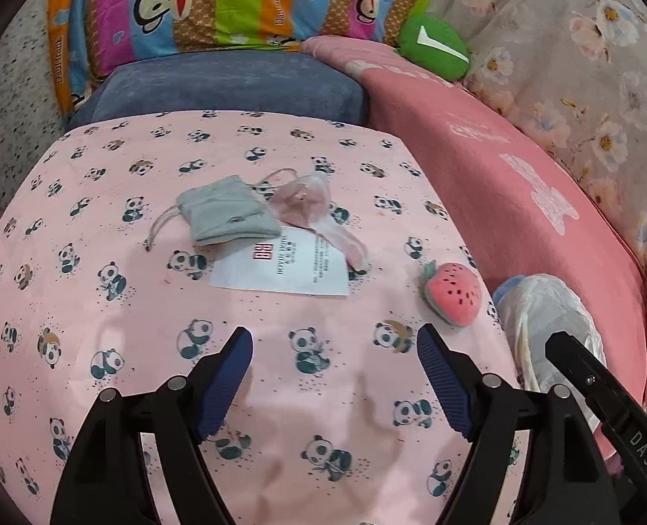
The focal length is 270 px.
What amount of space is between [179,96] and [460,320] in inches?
23.89

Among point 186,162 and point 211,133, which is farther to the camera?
point 211,133

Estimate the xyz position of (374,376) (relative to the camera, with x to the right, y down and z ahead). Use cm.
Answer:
(3.8, 8.7, 18.9)

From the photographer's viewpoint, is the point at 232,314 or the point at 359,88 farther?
the point at 359,88

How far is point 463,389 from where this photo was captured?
7.0 cm

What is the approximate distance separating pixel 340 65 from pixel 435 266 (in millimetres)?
735

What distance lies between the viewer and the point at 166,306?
0.180 metres

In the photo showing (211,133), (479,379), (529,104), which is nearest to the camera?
(479,379)

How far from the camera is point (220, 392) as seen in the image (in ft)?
0.270

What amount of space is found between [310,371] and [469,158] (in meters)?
0.474

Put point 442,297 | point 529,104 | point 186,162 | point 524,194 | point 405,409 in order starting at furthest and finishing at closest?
point 529,104, point 524,194, point 186,162, point 442,297, point 405,409

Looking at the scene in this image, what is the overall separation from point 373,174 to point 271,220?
0.179 m

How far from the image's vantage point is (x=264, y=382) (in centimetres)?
16.9

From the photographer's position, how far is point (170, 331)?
17.1 cm

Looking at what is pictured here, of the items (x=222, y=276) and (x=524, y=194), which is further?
(x=524, y=194)

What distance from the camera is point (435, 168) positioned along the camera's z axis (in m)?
0.511

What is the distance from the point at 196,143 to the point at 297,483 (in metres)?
0.377

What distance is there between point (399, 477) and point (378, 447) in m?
0.033

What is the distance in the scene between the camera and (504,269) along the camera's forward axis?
0.414 metres

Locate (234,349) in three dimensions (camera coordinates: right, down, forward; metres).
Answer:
(-0.037, 0.035, 0.101)

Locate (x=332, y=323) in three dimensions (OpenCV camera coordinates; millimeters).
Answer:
(7, 48, 207)

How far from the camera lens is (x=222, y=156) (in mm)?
292

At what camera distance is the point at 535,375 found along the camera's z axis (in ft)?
0.711
